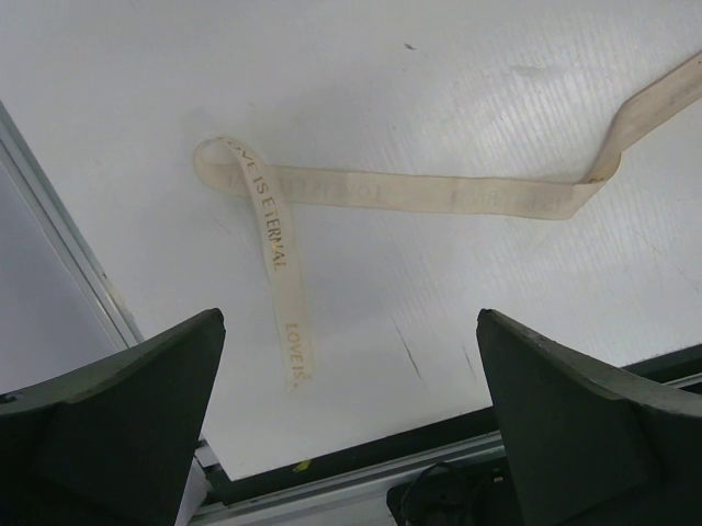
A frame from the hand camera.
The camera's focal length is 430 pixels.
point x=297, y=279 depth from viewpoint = 33 cm
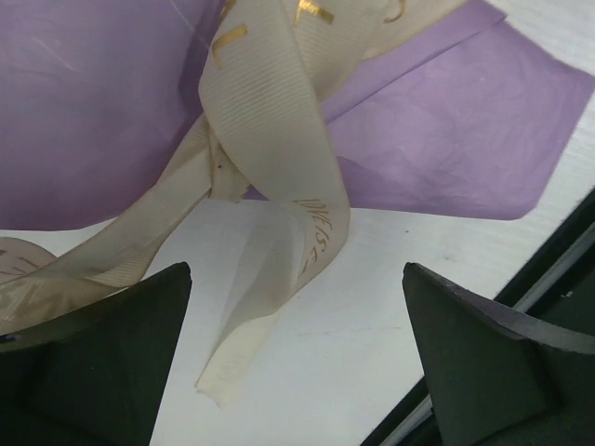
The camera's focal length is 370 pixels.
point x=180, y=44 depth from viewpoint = 8 cm
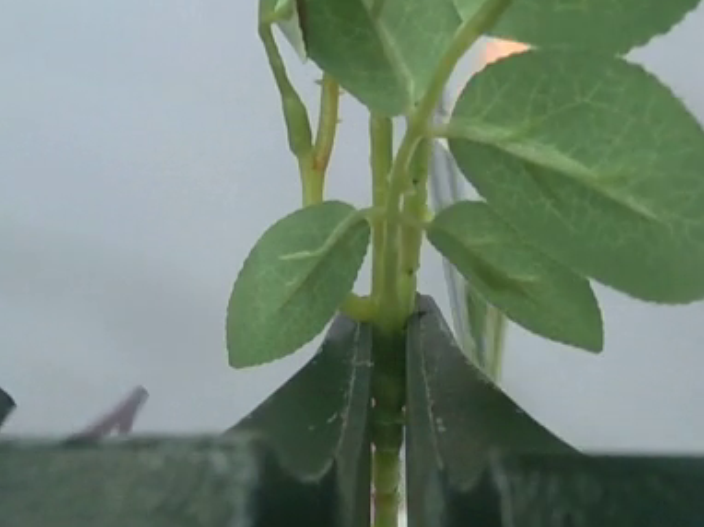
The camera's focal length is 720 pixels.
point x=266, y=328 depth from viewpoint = 12 cm
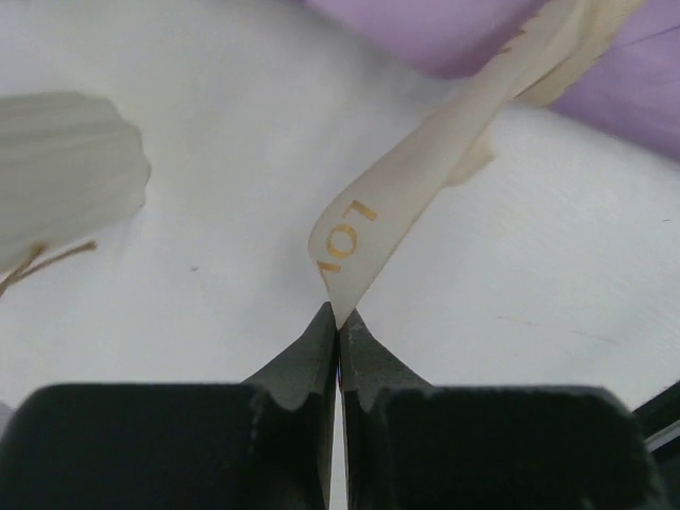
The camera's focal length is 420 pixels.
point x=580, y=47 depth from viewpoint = 13 cm
